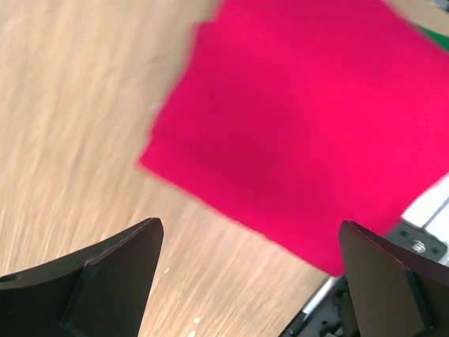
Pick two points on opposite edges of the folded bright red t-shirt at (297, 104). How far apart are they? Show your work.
Real span ≈ 24.2 cm
Edges: (193, 44), (434, 184)
Apparent span = √((434 − 193)² + (184 − 44)²) = 279 px
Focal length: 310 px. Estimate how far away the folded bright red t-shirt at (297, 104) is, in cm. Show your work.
Distance = focal length × real span / apparent span = 310 × 24.2 / 279 = 26.9 cm
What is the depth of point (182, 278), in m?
0.360
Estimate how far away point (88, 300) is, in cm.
8.6
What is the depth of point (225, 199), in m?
0.293
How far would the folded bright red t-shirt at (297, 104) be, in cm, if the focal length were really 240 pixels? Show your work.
Distance = focal length × real span / apparent span = 240 × 24.2 / 279 = 20.8 cm
